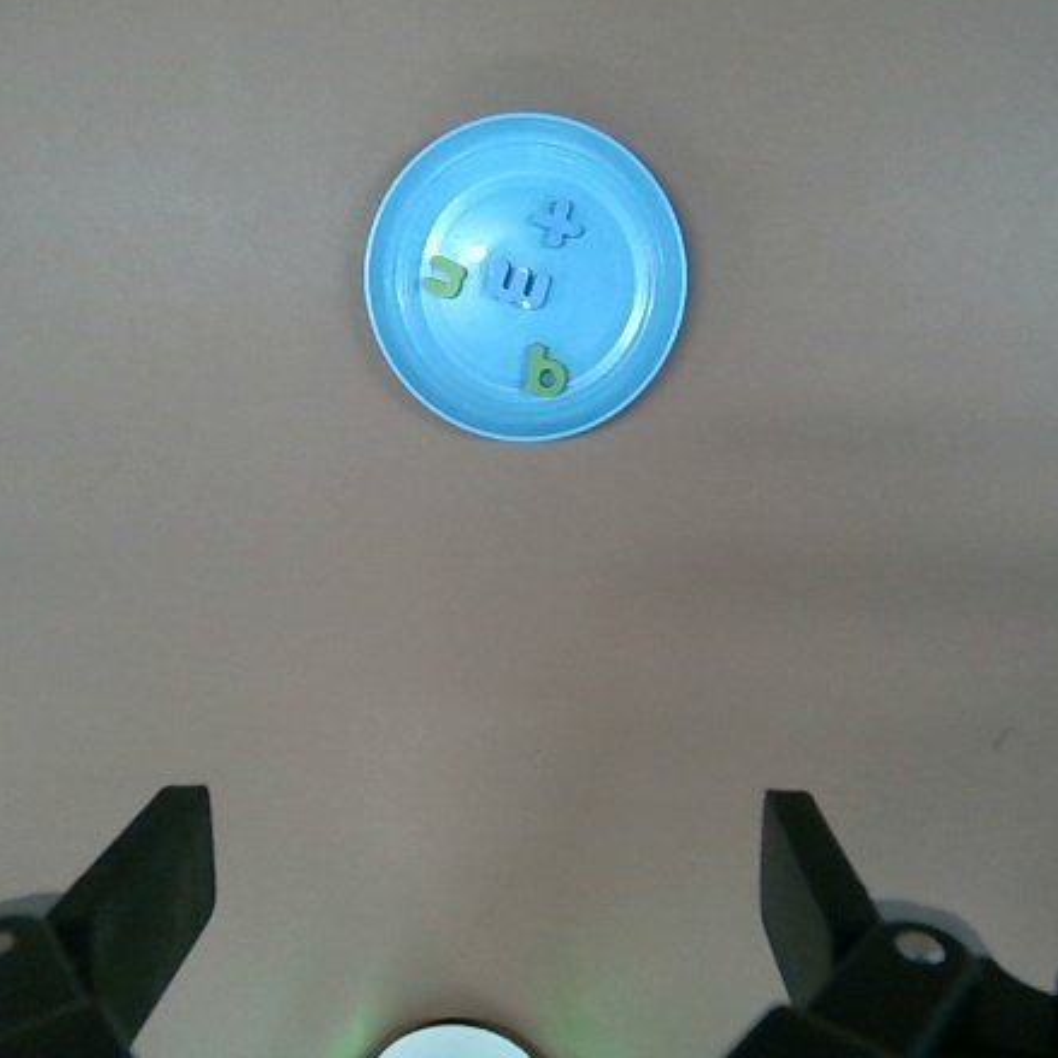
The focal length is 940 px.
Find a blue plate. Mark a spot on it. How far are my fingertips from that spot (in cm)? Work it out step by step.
Where the fingertips would meet: at (486, 843), depth: about 16.4 cm
Blue plate: at (524, 249), depth: about 59.4 cm
Forward = object depth - fingertip depth = 59.4 - 16.4 = 43.0 cm
Right of the fingertips: about -0.3 cm
Down from the fingertips: about -21.5 cm
Distance = sqrt(forward^2 + right^2 + down^2) = sqrt(43.0^2 + (-0.3)^2 + (-21.5)^2) = 48.1 cm
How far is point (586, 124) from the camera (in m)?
0.56
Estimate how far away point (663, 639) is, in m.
0.65
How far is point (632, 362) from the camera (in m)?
0.60
